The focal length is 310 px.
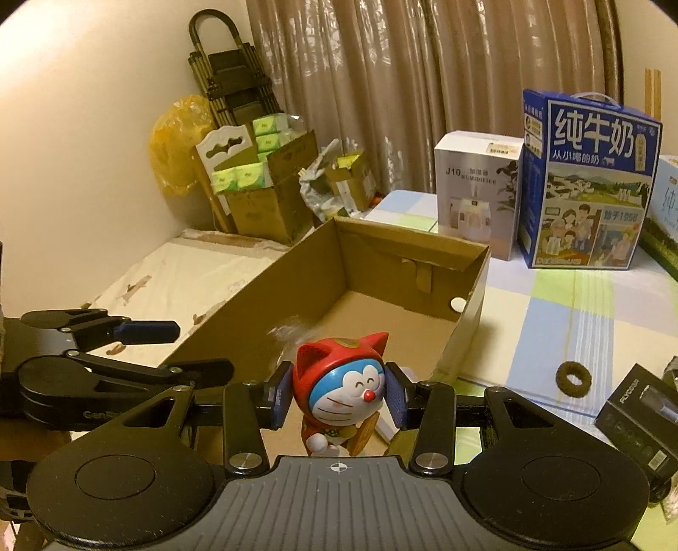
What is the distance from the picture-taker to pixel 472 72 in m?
1.066

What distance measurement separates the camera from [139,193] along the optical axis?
1.289 m

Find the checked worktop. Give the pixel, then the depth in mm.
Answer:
(551, 322), 368 mm

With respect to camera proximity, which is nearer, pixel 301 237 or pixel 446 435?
pixel 446 435

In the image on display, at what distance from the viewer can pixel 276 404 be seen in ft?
0.318

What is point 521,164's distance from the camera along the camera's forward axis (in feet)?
1.274

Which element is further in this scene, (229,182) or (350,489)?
(229,182)

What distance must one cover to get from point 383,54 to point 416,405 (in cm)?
161.8

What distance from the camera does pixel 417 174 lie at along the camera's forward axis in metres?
1.589

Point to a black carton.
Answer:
[640, 413]

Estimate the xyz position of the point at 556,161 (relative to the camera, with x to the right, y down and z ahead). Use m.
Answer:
(0.298, -0.180, 0.332)

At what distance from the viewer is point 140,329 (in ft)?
0.694

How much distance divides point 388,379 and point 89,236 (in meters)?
1.579

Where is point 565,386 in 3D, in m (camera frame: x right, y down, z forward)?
(0.263, 0.109, 0.287)

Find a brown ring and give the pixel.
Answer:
[574, 379]

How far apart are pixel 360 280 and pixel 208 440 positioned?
0.302m

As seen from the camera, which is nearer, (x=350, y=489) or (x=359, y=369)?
(x=350, y=489)

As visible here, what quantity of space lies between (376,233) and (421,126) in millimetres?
1284

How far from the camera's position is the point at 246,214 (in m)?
1.230

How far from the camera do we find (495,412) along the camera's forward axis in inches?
2.84

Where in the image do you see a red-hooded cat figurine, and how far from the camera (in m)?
(343,392), 0.113 m
